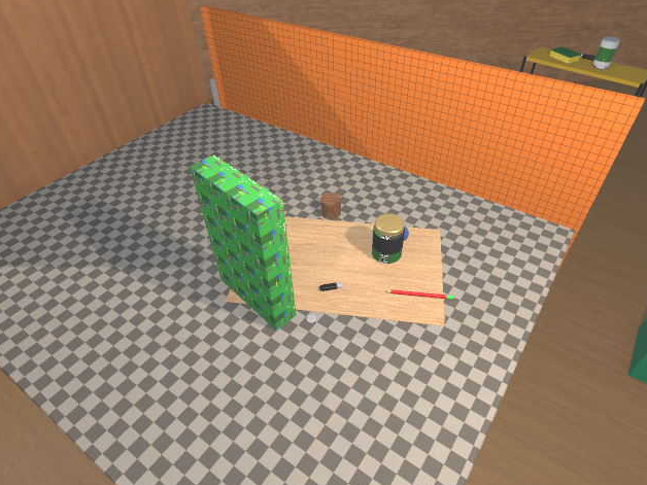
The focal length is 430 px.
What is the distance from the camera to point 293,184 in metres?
1.269

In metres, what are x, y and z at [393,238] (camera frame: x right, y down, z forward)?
(0.155, -0.009, 0.967)

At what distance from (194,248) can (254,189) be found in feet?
1.382

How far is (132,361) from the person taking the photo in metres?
0.854

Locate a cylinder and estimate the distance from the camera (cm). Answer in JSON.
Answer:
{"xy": [331, 205], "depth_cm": 111.9}

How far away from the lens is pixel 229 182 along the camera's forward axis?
2.456ft

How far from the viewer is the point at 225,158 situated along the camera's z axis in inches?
54.47

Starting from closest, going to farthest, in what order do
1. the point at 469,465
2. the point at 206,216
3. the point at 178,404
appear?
the point at 469,465
the point at 178,404
the point at 206,216

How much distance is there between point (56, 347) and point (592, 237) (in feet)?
7.678

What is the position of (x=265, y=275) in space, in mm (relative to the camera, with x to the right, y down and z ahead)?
(-105, 60, 787)

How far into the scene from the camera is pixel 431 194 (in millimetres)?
1219

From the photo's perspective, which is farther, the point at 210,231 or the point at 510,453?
the point at 510,453

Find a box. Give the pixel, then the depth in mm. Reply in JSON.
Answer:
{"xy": [247, 238], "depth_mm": 759}

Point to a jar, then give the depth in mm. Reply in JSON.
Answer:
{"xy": [387, 238], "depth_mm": 967}

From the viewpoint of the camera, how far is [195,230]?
3.722 feet

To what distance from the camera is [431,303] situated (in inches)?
36.94

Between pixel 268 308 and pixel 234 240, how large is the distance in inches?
6.12

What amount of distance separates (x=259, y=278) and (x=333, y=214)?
0.382 meters

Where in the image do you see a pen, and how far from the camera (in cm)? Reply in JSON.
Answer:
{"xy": [420, 293], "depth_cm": 94.7}

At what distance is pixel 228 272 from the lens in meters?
0.935

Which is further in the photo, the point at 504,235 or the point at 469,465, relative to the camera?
the point at 504,235
